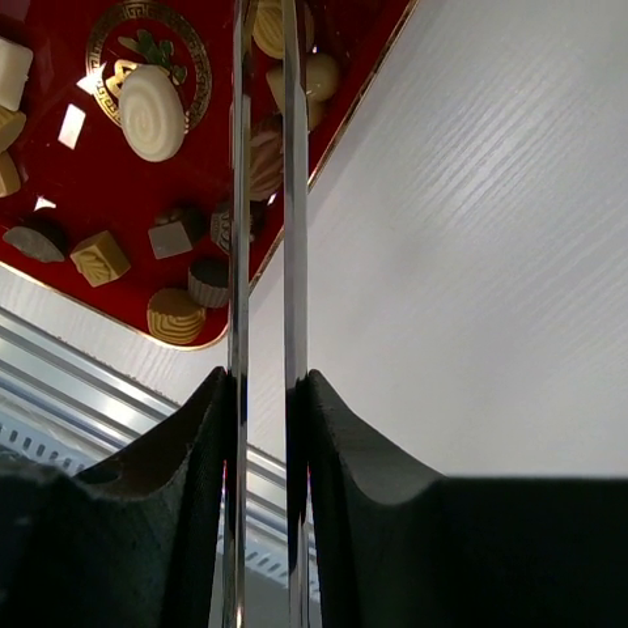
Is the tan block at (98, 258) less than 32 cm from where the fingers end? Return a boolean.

true

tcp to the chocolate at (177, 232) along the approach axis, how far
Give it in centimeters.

9.3 cm

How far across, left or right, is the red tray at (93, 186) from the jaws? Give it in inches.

left by 3.4 in

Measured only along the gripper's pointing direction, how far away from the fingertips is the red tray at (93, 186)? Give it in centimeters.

12.3 cm

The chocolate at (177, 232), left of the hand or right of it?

left

